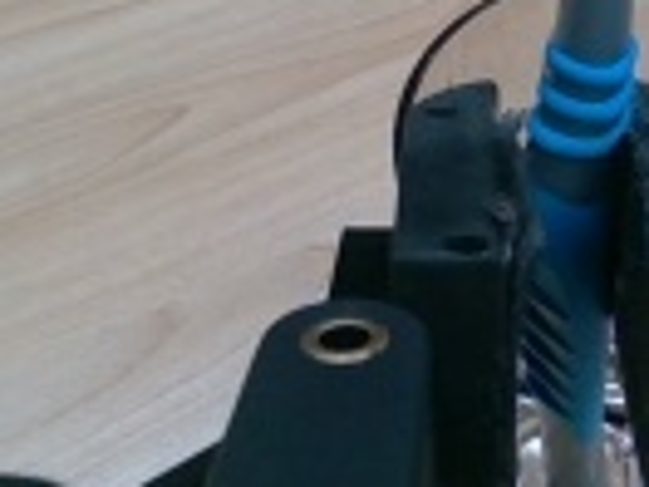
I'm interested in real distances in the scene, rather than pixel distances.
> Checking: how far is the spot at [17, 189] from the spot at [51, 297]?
About 3.6 centimetres.
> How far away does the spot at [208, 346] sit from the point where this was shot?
About 25.7 centimetres.
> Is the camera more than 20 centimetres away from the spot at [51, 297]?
Yep.
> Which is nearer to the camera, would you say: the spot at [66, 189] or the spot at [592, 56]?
The spot at [592, 56].
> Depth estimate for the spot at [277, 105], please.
About 29.8 centimetres.
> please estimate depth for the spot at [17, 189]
About 28.9 centimetres.
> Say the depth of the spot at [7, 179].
About 29.1 centimetres.
